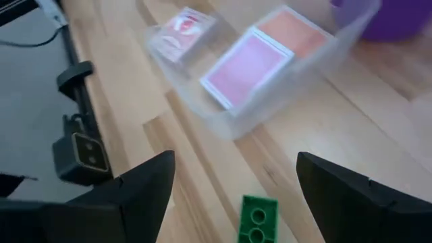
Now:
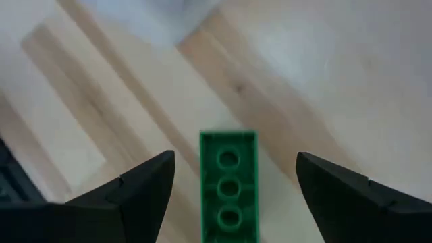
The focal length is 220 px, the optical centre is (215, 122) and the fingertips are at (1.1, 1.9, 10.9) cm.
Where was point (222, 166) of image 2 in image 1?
[253, 220]
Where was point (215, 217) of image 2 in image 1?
out of view
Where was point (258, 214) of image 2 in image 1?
out of view
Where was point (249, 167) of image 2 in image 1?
[271, 224]
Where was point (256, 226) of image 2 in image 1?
out of view
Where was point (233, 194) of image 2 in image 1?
[259, 240]
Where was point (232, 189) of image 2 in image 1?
[258, 237]
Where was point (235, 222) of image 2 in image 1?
out of view
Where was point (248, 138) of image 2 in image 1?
[273, 204]
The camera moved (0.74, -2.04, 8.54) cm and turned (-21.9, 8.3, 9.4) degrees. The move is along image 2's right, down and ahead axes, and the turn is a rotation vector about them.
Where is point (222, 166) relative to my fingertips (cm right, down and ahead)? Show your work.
Same point in image 1: (253, 220)
Lens distortion: small
With the camera's turn undone = (253, 220) rotated by (21.9, -8.3, -9.4) degrees = (226, 125)
Shift in y = 125 − 166 = -41 px
Pixels from centre = 125 − 122 = 3 px
Depth = (focal length × move down − pixels from centre × move ahead) / shift = (220 × (-2.04) − 3 × 8.54) / (-41) = (-448.8 − 25.62) / (-41) = -474.42 / (-41) = 11.6 cm
Right of the camera = (x − centre x) × depth / focal length = (222 − 215) × 11.6 / 220 = 0.4 cm
Down from the camera = (y − centre y) × depth / focal length = (166 − 122) × 11.6 / 220 = 2.3 cm
From the fingertips = (right, down, depth) − fingertips = (0.4, 2.3, 11.6) − (1.1, 1.9, 10.9) = (-0.7, 0.4, 0.7) cm
If I closed now, would that point be between the fingertips? yes
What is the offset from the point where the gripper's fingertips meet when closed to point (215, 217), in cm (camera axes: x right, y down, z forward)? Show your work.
Same point in image 1: out of view, so can't triangulate
Estimated depth ≈ 12.0 cm
Right of the camera = (x − centre x) × depth / focal length = (215 − 215) × 12.0 / 220 = 0.0 cm
Down from the camera = (y − centre y) × depth / focal length = (217 − 122) × 12.0 / 220 = 5.2 cm
From the fingertips = (right, down, depth) − fingertips = (0.0, 5.2, 12.0) − (1.1, 1.9, 10.9) = (-1.1, 3.3, 1.1) cm
If I closed now, would that point be between the fingertips? no
